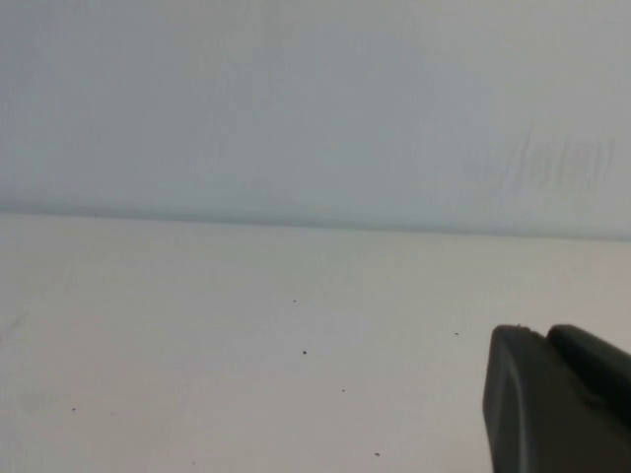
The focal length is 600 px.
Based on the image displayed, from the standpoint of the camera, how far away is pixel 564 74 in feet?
2.12

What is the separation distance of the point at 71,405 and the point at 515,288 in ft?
1.47

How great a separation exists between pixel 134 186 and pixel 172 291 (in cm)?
20.9

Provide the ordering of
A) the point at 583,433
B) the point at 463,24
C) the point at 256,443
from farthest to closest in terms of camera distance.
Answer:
the point at 463,24 > the point at 256,443 > the point at 583,433

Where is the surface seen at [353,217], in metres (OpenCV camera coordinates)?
(0.051, -0.040, 0.735)

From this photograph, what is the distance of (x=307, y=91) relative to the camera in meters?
0.66

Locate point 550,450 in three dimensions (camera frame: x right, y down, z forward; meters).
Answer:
(0.026, 0.022, 0.067)

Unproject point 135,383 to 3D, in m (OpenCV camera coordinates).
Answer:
(-0.126, 0.096, 0.430)

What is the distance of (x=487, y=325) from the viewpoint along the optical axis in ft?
1.82

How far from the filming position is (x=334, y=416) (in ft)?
1.36

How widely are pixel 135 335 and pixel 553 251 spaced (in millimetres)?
513

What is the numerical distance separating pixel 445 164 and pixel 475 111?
67 mm

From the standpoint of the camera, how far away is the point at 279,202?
728 millimetres

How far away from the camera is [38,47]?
642mm

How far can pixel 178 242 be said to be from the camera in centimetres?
67.8

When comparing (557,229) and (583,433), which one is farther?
(557,229)

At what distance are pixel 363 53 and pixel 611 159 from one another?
312mm

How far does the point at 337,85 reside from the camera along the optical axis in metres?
0.66

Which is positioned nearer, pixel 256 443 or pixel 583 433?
pixel 583 433

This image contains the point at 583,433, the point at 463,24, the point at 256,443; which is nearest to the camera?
the point at 583,433

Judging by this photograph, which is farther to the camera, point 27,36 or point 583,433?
point 27,36

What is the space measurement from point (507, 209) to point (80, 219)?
513 millimetres

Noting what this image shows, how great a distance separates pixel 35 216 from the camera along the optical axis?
0.71 meters
